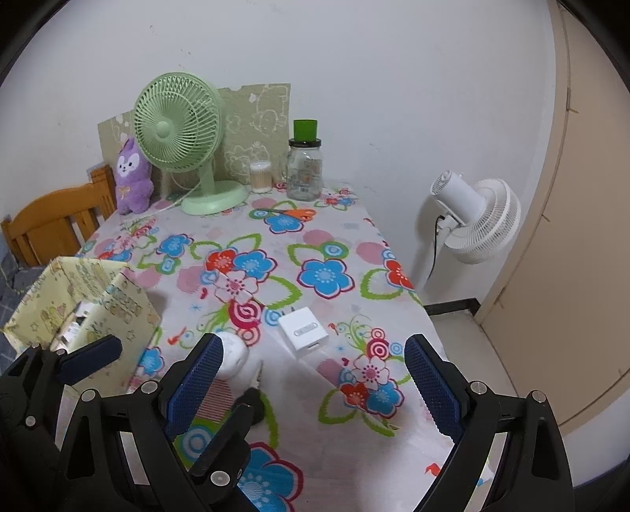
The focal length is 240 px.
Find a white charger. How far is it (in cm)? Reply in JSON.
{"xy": [305, 334], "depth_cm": 24.2}
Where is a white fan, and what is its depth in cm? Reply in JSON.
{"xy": [482, 221], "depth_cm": 53.4}
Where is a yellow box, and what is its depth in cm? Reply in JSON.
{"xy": [123, 313], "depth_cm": 19.4}
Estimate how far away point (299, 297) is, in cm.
31.3
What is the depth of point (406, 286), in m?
0.338
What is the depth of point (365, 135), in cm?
58.9
